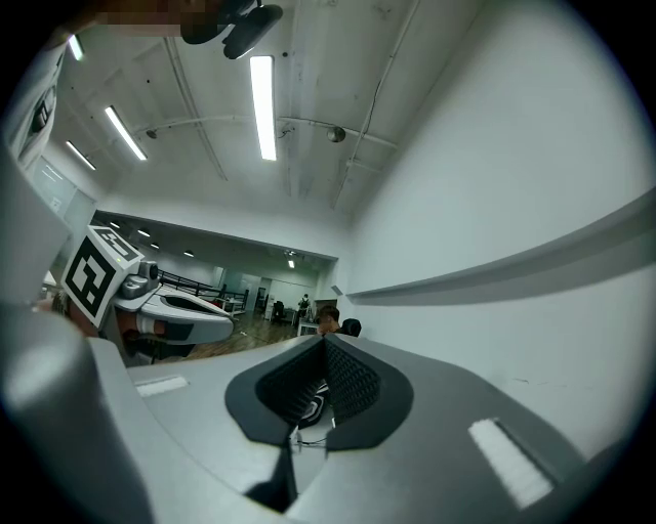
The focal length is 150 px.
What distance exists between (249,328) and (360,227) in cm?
455.1

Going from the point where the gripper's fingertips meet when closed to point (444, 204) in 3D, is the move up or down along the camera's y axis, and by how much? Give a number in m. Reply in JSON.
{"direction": "up", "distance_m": 0.397}

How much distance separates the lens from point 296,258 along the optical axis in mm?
5390

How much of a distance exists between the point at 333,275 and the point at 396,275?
6.125 ft

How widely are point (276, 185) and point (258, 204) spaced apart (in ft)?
1.700

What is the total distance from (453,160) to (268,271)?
211.70 inches

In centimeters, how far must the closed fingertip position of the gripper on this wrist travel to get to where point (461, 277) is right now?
102.5

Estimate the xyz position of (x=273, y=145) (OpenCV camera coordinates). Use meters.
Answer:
(-0.653, -1.320, 1.495)

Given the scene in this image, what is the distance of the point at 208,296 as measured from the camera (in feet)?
12.783

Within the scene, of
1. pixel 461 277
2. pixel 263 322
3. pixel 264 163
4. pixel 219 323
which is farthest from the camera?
pixel 263 322

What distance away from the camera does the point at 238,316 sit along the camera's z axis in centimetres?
509.7

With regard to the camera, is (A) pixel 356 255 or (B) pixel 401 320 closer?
(B) pixel 401 320

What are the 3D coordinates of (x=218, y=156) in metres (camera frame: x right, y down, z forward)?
(-2.008, -1.879, 2.132)

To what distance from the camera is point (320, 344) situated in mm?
97

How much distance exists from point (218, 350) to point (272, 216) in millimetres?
2859

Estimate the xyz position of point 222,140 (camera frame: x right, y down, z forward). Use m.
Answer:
(-1.708, -1.907, 1.813)

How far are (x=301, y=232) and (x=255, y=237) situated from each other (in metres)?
0.881

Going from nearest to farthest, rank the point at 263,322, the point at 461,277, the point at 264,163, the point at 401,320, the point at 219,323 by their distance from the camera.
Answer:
the point at 219,323, the point at 461,277, the point at 401,320, the point at 264,163, the point at 263,322

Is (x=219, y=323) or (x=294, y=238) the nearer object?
(x=219, y=323)

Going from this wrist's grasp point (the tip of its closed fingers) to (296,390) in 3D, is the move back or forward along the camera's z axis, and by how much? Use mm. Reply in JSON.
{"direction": "back", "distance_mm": 34}

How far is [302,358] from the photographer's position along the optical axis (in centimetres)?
8.1

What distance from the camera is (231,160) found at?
224.8 centimetres

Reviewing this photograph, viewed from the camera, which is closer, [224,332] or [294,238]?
[224,332]

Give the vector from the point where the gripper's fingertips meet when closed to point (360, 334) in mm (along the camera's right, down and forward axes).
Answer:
(445, 1016, 1942)

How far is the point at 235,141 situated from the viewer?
1.853 meters

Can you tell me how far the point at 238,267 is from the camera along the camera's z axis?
4.889 meters

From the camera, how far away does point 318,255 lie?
9.727ft
